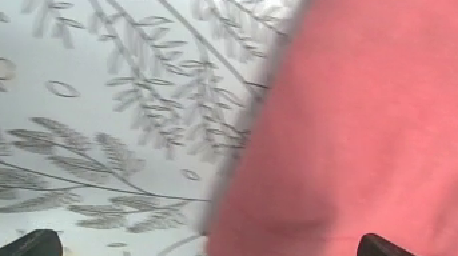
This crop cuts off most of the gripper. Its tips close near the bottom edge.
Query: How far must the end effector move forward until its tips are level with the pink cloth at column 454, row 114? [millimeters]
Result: 43
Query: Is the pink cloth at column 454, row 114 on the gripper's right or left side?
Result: right
